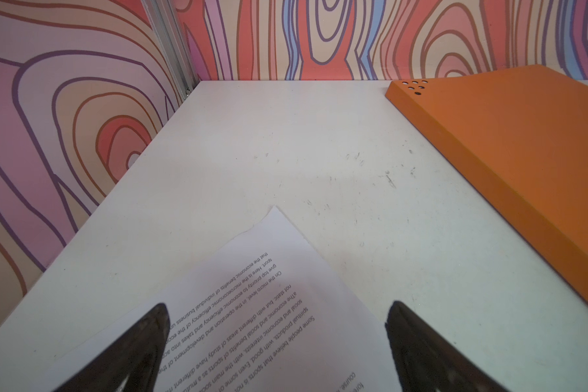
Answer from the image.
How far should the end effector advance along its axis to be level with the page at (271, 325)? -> 3.8 centimetres
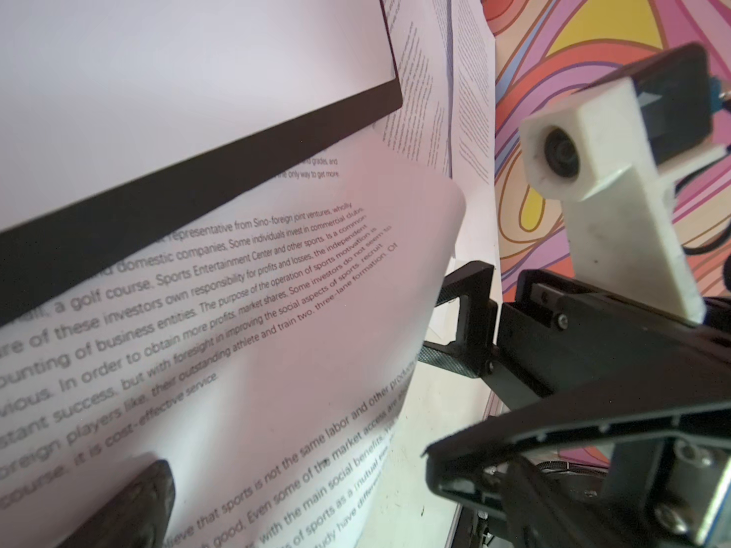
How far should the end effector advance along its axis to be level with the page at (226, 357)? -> 3.3 centimetres
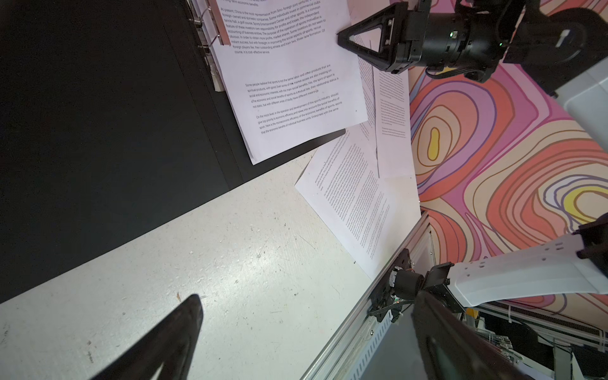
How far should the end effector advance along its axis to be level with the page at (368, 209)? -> 33.9 centimetres
